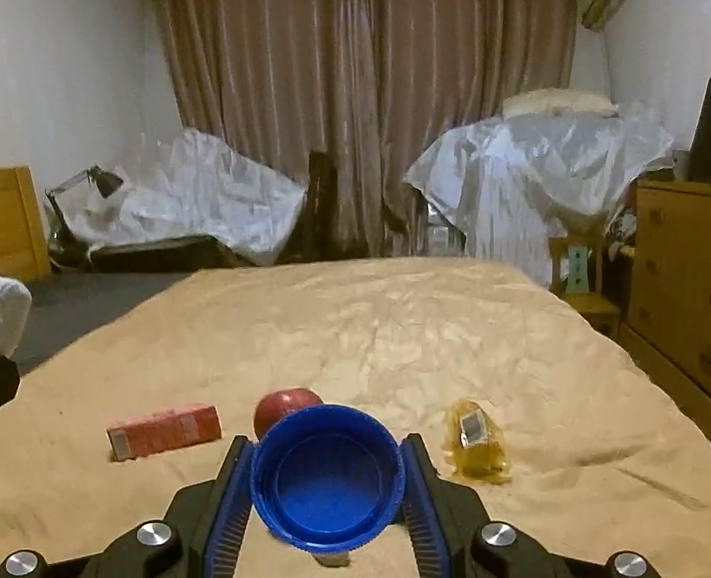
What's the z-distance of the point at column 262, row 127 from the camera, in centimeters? 264.3 centimeters
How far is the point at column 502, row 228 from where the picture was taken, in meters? 1.943 meters
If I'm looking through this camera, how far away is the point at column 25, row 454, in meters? 0.443 meters
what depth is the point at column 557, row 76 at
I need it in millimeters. 2445 millimeters
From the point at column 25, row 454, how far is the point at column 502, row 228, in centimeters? 190.9 centimeters
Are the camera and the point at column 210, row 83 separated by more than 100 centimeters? yep
